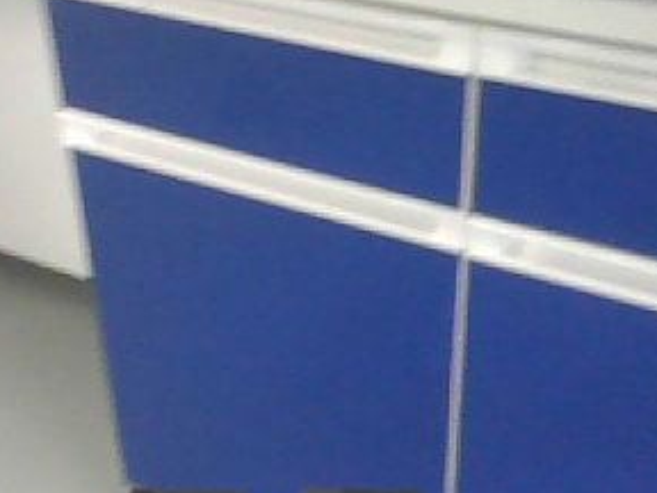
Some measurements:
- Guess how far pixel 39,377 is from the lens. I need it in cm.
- approximately 157.7 cm
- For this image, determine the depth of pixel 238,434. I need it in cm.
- approximately 108.0 cm
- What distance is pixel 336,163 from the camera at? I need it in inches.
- approximately 33.1 in
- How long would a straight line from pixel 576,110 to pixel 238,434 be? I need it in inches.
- approximately 20.0 in
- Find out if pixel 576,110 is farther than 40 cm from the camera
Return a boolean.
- true
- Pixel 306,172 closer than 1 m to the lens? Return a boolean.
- true
